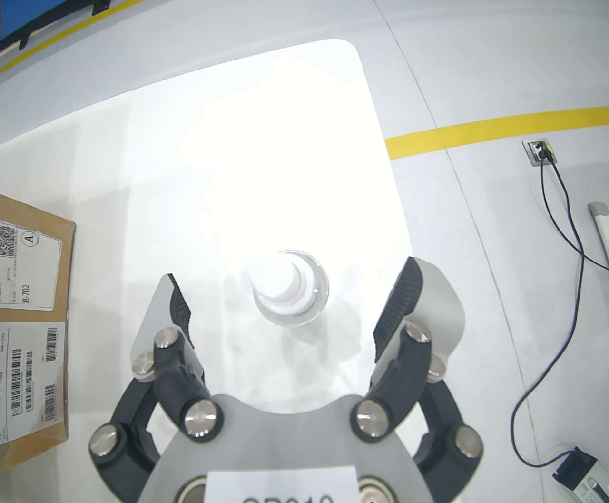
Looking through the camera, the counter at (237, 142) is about 24 cm away.
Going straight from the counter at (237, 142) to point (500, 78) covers 138 cm.
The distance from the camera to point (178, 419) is 6 cm.
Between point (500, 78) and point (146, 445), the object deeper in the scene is point (500, 78).
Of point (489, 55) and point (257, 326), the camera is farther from point (489, 55).
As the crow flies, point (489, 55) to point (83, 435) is 176 cm.
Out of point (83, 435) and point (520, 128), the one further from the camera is point (520, 128).
